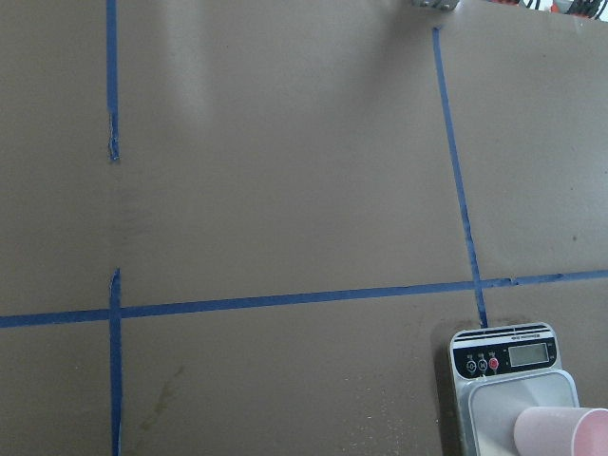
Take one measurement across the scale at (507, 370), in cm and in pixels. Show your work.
Physical size: about 12.9 cm
Opposite edges: (455, 397), (573, 382)
Size in the image = sqrt((573 - 455)^2 + (397 - 382)^2) = 119 px
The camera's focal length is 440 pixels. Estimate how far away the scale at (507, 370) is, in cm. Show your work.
Depth = focal length * physical size / size in the image = 440 * 12.9 / 119 = 47.7 cm
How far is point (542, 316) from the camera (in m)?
0.50
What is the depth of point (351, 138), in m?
0.49
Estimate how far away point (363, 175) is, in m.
0.49
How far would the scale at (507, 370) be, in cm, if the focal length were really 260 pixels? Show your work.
Depth = focal length * physical size / size in the image = 260 * 12.9 / 119 = 28.2 cm
